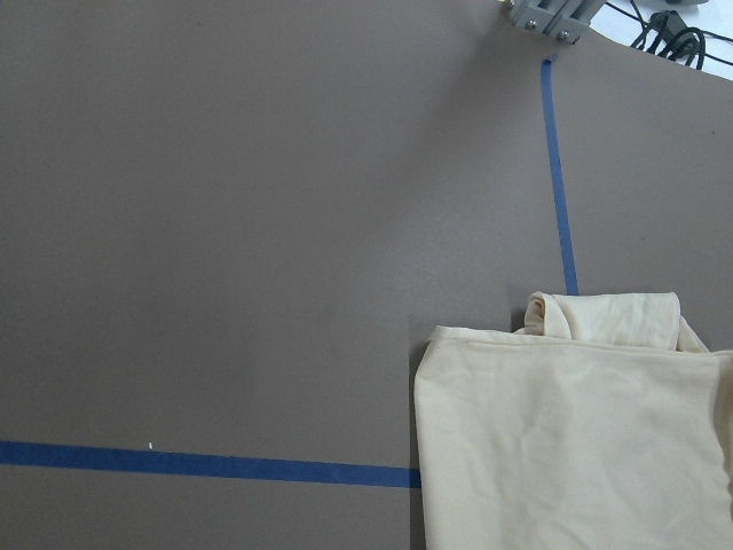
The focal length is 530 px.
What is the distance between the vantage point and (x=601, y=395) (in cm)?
34.2

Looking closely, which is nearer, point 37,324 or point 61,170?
point 37,324

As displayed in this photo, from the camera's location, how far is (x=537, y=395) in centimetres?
33.0

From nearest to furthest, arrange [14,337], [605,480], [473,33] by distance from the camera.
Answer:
[14,337]
[605,480]
[473,33]

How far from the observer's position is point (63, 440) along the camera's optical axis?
24.7cm

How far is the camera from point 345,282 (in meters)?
0.322

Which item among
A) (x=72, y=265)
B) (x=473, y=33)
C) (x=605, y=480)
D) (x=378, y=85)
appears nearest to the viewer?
(x=72, y=265)

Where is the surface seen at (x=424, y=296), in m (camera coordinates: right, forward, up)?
(0.036, 0.336, -0.011)

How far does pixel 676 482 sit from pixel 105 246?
367mm

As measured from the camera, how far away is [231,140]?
335 mm

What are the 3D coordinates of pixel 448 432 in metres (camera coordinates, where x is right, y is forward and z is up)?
(0.046, 0.304, -0.088)

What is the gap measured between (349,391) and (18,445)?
160 mm

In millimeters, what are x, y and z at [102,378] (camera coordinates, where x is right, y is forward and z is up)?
(-130, 262, -49)

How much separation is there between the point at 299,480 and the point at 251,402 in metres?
0.047

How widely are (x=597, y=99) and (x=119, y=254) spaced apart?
402 mm

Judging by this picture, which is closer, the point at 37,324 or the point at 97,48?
the point at 37,324

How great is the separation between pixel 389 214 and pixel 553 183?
14.3cm

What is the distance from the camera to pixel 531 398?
12.93 inches

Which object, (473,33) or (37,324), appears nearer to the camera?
(37,324)

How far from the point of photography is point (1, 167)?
0.285m

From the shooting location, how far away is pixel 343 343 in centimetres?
30.7

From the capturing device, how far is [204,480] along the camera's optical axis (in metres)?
0.259

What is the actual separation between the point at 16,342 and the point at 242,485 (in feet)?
0.424
